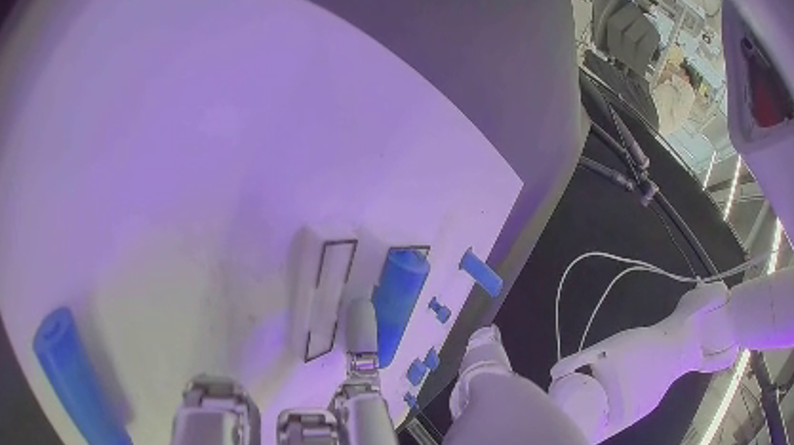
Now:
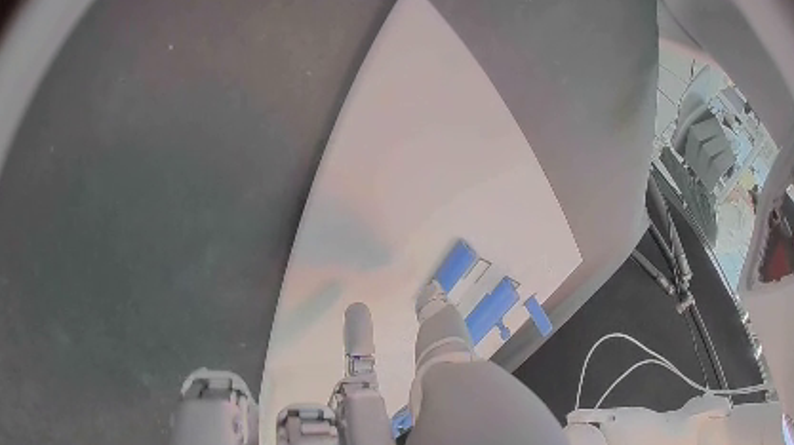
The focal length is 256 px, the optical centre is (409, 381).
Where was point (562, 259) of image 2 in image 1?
[495, 192]
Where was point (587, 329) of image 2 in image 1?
[551, 261]
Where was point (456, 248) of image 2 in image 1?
[283, 253]
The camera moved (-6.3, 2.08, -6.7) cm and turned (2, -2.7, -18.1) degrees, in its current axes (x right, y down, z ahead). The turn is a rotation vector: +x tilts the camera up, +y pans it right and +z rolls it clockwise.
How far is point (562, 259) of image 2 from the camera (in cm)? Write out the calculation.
Same point in image 1: (495, 192)
Lens distortion: too large to triangulate
Estimated depth ~ 28.3 cm
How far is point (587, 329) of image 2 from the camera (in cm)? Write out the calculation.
Same point in image 1: (551, 261)
Lens distortion: too large to triangulate
Estimated depth ~ 65.8 cm
